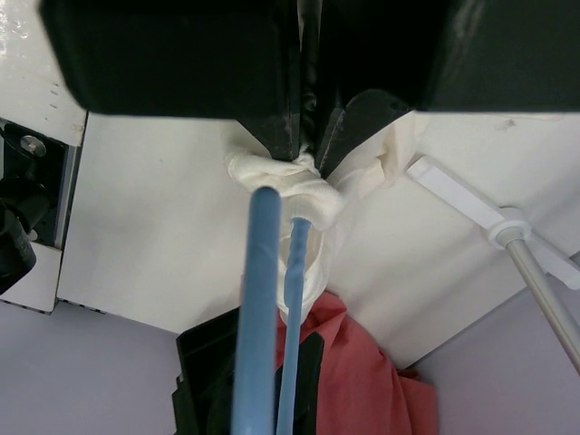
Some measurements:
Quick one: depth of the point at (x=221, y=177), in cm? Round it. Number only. 47
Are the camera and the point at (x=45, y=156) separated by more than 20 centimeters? yes
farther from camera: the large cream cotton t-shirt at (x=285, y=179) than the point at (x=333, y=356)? no
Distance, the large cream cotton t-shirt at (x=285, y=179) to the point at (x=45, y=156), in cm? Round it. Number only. 44
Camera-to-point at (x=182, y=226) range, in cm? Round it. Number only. 52
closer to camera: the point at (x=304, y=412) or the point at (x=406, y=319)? point at (x=304, y=412)
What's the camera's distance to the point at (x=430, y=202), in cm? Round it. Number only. 49
